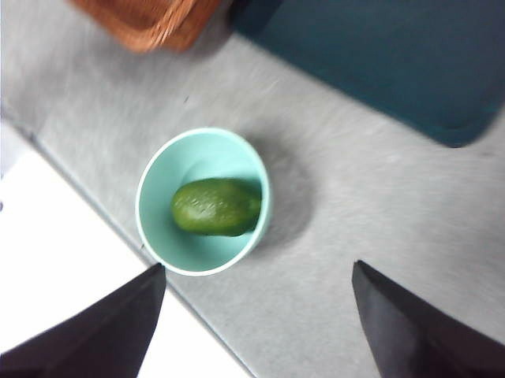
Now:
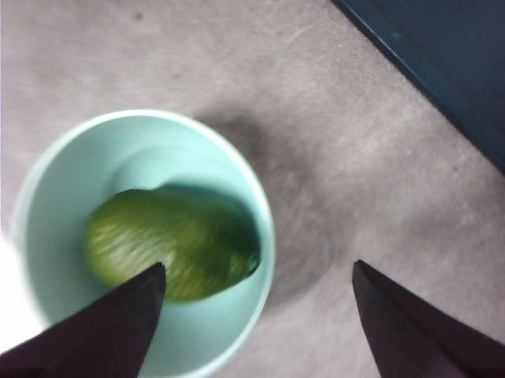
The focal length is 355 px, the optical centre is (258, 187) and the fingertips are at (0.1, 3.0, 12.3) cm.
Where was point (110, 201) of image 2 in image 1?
[182, 187]
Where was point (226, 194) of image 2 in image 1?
[247, 178]
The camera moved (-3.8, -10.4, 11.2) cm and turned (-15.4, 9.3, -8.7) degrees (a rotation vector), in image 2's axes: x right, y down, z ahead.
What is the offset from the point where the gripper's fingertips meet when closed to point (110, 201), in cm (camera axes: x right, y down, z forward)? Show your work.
Same point in image 1: (182, 187)
Lens distortion: small
Corrected for the turn = (182, 187) rotated by (15.4, -9.3, 8.7) degrees = (123, 69)
Shift in y = 69 - 201 = -132 px
Pixels from centre = 69 - 187 = -118 px
Depth = (focal length * move down - pixels from centre * move ahead) / shift = (355 * (-10.4) - (-118) * 11.2) / (-132) = (-3692 - (-1321.6)) / (-132) = -2370.4 / (-132) = 18.0 cm
Right of the camera = (x - centre x) * depth / focal length = (110 - 258) * 18.0 / 355 = -7.5 cm
Down from the camera = (y - centre y) * depth / focal length = (201 - 187) * 18.0 / 355 = 0.7 cm
From the fingertips = (right, down, depth) - fingertips = (-7.5, 0.7, 18.0) - (0.1, 3.0, 12.3) = (-7.6, -2.3, 5.7) cm
Is that point where the fingertips would close? no
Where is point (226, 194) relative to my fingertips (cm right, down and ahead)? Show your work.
Same point in image 1: (247, 178)
Lens distortion: small
Corrected for the turn = (247, 178) rotated by (15.4, -9.3, 8.7) degrees = (196, 72)
Shift in y = 72 - 194 = -122 px
Pixels from centre = 72 - 187 = -115 px
Depth = (focal length * move down - pixels from centre * move ahead) / shift = (355 * (-10.4) - (-115) * 11.2) / (-122) = (-3692 - (-1288)) / (-122) = -2404 / (-122) = 19.7 cm
Right of the camera = (x - centre x) * depth / focal length = (226 - 258) * 19.7 / 355 = -1.8 cm
Down from the camera = (y - centre y) * depth / focal length = (194 - 187) * 19.7 / 355 = 0.4 cm
From the fingertips = (right, down, depth) - fingertips = (-1.8, 0.4, 19.7) - (0.1, 3.0, 12.3) = (-1.9, -2.6, 7.4) cm
Is that point where the fingertips would close? no
